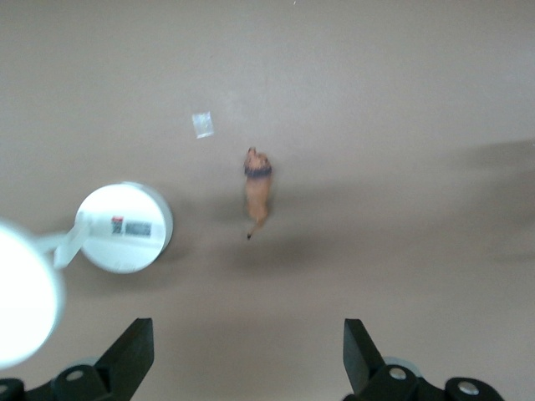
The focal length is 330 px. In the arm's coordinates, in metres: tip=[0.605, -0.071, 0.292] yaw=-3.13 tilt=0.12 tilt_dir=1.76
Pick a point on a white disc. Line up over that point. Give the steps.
White disc: at (21, 304)
Spot straight below the gripper: (257, 212)
Offset right in the picture ~ -0.171 m
Offset up in the picture ~ -0.022 m
Picture right, in the arm's axes = (cos(yaw), sin(yaw)) = (cos(-3.13), sin(-3.13)) = (-1.000, -0.012)
Picture up, in the arm's axes = (-sin(yaw), cos(yaw)) = (0.012, -1.000)
Move = offset right * picture right + offset up * picture up = -0.171 * (-1.000, -0.012) + (-0.022) * (0.012, -1.000) = (0.171, 0.024) m
New position = tip + move = (0.605, -0.071) + (0.171, 0.024) = (0.776, -0.047) m
Distance to move = sqrt(0.171**2 + 0.024**2) = 0.173 m
Already lined up (within 0.02 m)? 0.173 >= 0.02, so no
